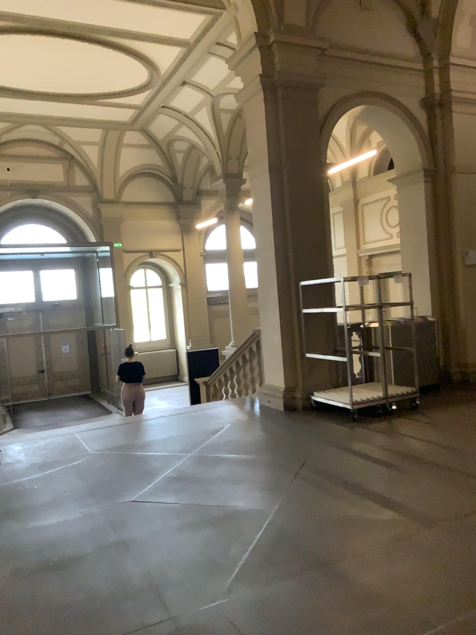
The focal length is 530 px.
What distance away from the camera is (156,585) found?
9.28 ft

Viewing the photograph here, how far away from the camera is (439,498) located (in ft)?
12.1

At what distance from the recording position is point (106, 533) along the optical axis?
3.52 metres

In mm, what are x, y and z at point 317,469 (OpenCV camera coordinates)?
(654, 1278, 4430)

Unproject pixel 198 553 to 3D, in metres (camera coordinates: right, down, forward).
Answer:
(-0.24, 1.41, 3.15)

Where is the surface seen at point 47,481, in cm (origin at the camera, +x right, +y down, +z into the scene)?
(-167, 144, 462)

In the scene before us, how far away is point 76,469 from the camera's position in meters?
4.90

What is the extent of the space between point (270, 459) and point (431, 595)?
2.31m

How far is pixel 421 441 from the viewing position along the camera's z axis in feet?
16.3

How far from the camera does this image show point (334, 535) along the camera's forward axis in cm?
323

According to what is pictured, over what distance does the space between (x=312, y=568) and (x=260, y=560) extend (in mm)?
304

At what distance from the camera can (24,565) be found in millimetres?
3166

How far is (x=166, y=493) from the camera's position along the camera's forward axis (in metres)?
4.14

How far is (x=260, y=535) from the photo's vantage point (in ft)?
10.8
